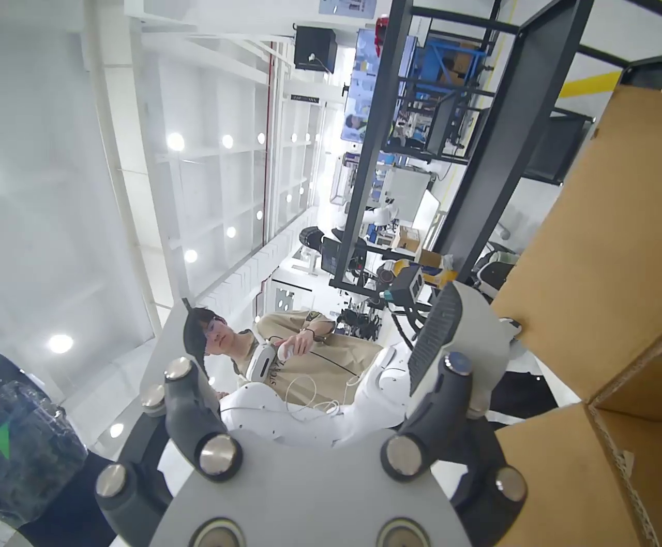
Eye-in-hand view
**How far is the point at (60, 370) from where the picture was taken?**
2.62 m

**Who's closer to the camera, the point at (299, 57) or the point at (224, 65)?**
the point at (299, 57)

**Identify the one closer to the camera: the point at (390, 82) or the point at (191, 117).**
the point at (390, 82)

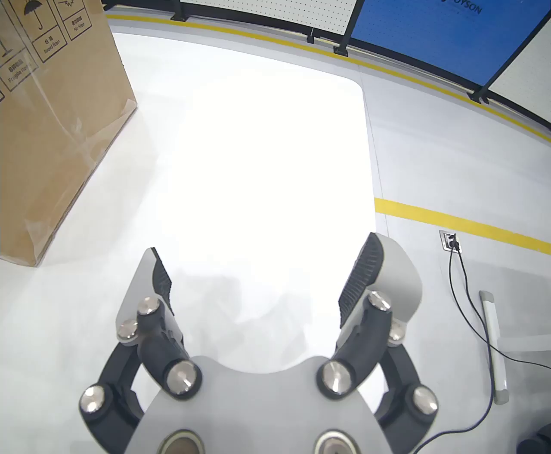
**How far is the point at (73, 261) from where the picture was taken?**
0.18 m

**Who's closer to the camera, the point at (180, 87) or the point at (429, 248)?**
the point at (180, 87)

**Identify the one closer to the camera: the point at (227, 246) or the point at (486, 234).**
the point at (227, 246)

